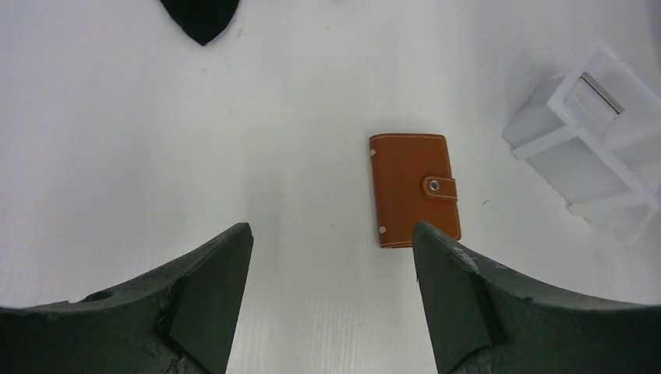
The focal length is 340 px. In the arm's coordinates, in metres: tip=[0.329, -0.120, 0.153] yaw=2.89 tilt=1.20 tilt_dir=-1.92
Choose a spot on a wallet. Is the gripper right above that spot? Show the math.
Wallet: at (411, 173)
Going straight down, the gripper lands at: (289, 260)
Offset right in the picture: about 0.107 m
Offset up in the picture: about 0.080 m
Picture right, in the arm's axes = (cos(yaw), sin(yaw)) = (cos(2.89), sin(2.89)) = (-0.969, 0.249)
Picture up, in the arm's axes = (-sin(yaw), cos(yaw)) = (-0.249, -0.969)
Move = offset right * picture right + offset up * picture up = 0.107 * (-0.969, 0.249) + 0.080 * (-0.249, -0.969) = (-0.124, -0.051) m
Goal = tip + move = (0.329, -0.120) + (-0.124, -0.051) = (0.205, -0.171) m
Distance to move = sqrt((-0.124)^2 + (-0.051)^2) = 0.134 m
Lined up (within 0.02 m)? 0.134 >= 0.02, so no
